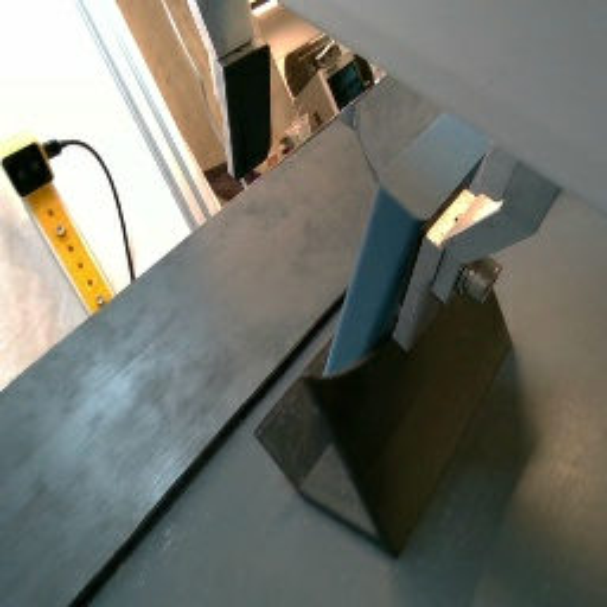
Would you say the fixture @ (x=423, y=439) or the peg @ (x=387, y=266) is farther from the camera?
The fixture is the farther one.

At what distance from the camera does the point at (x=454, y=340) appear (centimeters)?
Maybe 18.7 centimeters.

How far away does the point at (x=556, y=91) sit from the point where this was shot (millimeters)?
I'd say 50 millimeters.

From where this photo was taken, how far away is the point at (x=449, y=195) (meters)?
Looks like 0.112 meters.

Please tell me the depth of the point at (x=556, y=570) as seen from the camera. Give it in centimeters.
I'd say 12.2 centimeters.

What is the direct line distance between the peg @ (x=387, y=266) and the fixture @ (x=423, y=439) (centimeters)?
Roughly 7.5 centimeters.

